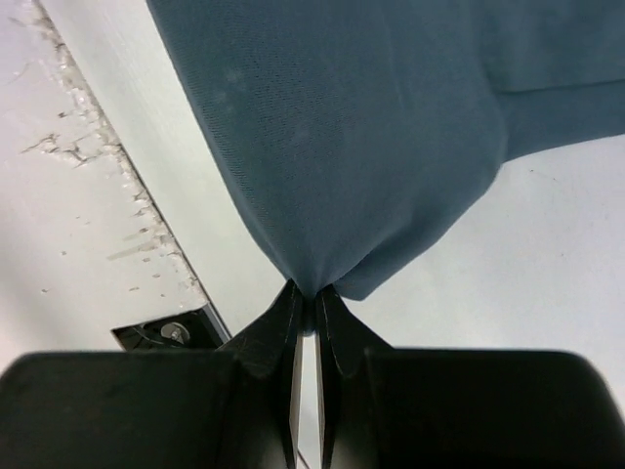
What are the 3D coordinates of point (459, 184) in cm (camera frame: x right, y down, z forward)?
(10.5, -3.4, 26.7)

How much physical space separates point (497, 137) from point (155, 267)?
301 mm

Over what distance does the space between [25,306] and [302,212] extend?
0.398m

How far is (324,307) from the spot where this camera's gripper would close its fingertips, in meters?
0.040

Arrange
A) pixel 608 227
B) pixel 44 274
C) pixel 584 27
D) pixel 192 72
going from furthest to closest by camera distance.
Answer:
pixel 44 274, pixel 608 227, pixel 584 27, pixel 192 72

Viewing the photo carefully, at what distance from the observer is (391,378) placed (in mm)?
39

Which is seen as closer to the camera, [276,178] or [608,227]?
[276,178]

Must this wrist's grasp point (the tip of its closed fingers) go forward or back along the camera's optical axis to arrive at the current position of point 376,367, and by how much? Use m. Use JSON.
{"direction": "back", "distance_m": 0.110}

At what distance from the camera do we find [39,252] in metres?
0.368

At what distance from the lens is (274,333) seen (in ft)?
0.301

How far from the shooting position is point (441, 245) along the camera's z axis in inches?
12.05

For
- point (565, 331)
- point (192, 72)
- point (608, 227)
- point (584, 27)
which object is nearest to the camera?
point (192, 72)

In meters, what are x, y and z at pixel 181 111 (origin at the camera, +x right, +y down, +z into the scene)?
(-0.097, -0.091, 0.290)

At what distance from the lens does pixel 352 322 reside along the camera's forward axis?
9.7 centimetres

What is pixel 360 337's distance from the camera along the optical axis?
0.087 m

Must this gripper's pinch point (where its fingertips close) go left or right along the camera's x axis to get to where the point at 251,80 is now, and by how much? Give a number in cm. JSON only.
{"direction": "left", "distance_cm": 2.2}

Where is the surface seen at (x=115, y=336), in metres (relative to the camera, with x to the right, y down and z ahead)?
(-0.203, 0.109, 0.401)

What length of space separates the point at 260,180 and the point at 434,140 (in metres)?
0.149

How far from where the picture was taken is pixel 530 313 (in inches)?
12.63

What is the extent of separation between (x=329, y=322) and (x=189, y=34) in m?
0.116

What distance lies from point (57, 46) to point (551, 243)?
1.316ft

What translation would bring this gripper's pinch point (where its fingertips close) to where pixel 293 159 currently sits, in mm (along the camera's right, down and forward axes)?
(-6, -50, 4)

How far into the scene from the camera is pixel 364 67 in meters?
0.219

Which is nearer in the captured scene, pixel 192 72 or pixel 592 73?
pixel 192 72

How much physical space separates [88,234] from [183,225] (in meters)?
0.095

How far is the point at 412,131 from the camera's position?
0.798ft

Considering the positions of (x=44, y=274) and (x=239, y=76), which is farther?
(x=44, y=274)
